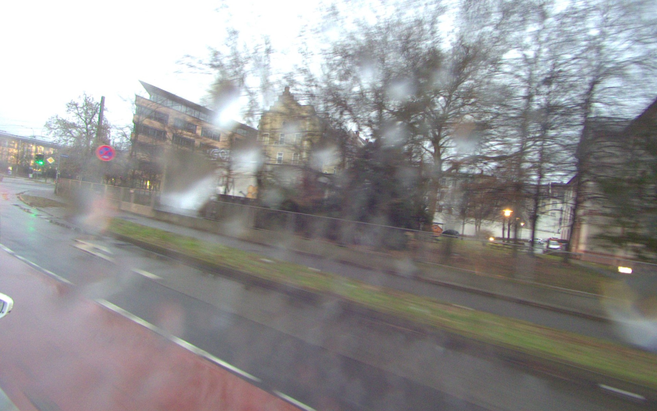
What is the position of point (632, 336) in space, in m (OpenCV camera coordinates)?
(5.41, 2.09, 6.04)

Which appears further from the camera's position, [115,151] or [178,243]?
[115,151]

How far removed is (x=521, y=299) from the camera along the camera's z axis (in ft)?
25.5

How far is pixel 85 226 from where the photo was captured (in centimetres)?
1287

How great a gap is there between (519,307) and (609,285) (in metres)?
10.6

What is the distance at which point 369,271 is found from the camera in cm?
957

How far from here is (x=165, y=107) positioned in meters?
11.3

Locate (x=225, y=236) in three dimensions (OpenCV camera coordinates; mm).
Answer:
(-4167, 853, 13487)

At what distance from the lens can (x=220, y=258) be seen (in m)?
8.50

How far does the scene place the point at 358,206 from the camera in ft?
56.8

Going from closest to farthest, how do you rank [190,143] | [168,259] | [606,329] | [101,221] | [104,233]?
[606,329], [168,259], [104,233], [101,221], [190,143]

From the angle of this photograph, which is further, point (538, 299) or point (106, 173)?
point (106, 173)

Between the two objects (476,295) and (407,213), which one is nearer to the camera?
(476,295)

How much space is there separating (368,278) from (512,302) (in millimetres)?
3307

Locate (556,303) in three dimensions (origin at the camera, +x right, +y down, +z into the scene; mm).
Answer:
(4960, 1864, 7388)

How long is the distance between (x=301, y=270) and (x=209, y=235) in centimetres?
668

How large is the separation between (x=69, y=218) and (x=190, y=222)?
460 centimetres

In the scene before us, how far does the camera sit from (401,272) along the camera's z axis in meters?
9.42

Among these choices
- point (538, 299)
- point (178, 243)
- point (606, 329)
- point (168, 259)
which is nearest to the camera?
point (606, 329)

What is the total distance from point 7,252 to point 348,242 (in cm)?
789

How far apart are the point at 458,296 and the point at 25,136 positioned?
36.3 metres

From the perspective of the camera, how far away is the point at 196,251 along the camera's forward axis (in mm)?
8979

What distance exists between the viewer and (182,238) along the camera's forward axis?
36.6 ft
